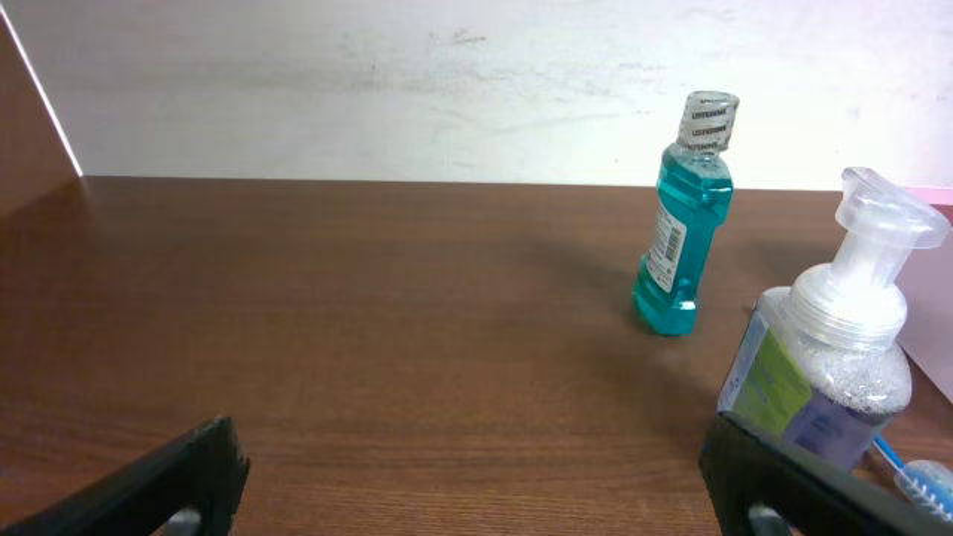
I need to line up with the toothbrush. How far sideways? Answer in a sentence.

Centering the tool tip on the toothbrush calls for a sideways translation of 243 mm to the right.

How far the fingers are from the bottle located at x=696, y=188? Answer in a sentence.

The straight-line distance between the gripper tips and the bottle located at x=696, y=188 is 276 mm.

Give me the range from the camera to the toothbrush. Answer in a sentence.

The toothbrush appears at a camera distance of 263 mm.

